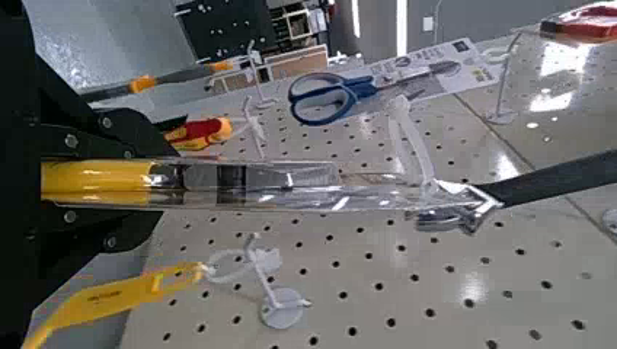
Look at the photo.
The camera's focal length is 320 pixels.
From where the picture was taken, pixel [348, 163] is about 36.4 centimetres away.
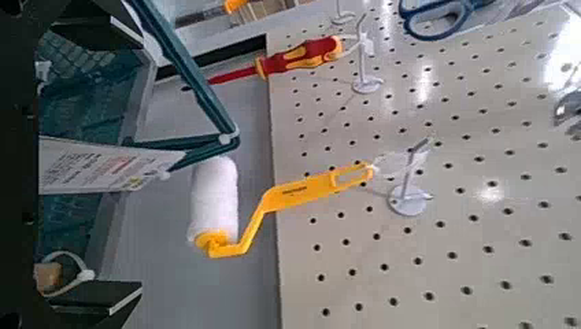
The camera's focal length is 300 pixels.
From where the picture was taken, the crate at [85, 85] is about 36.4 centimetres away.
